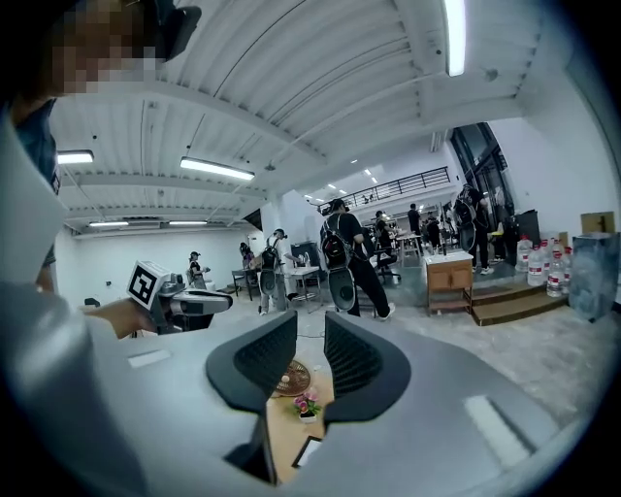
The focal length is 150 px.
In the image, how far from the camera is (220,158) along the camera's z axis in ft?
6.673

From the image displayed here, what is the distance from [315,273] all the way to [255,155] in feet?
8.126

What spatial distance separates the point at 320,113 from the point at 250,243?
4868 mm

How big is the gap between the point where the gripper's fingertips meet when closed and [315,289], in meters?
3.261

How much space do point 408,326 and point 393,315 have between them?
35.5 cm

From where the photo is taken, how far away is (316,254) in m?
3.585

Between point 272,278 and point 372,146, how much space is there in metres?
2.966

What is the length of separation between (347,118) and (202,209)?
4.496 meters

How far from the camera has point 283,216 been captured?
142.14 inches

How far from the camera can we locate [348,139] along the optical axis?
2145mm

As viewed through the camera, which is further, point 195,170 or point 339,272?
point 195,170

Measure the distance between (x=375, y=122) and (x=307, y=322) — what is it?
3.385 m

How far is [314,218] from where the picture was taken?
4.790 meters

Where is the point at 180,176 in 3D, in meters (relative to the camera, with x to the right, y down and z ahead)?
(-2.449, -1.266, 2.095)

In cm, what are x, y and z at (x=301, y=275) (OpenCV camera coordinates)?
(-15.9, 59.1, 262.6)

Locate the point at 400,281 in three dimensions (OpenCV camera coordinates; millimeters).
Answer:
(1692, 735, 2442)

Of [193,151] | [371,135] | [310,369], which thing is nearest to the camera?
[310,369]

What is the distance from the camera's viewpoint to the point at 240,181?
2943 mm

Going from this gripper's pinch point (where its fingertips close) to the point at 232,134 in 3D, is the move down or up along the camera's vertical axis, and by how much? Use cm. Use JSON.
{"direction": "up", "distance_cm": 155.3}

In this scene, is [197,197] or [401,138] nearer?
[401,138]

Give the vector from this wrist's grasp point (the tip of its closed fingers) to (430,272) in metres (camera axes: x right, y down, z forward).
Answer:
(1.546, 0.324, 1.437)

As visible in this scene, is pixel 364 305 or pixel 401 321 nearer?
pixel 401 321

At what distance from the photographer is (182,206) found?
3.322 m

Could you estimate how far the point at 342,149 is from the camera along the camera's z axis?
7.800 ft

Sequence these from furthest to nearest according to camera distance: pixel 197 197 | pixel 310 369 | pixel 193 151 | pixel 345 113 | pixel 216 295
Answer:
pixel 197 197, pixel 193 151, pixel 345 113, pixel 310 369, pixel 216 295

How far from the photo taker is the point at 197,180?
95.00 inches

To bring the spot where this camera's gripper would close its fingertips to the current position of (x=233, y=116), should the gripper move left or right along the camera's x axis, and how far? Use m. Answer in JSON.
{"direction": "left", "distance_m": 0.815}
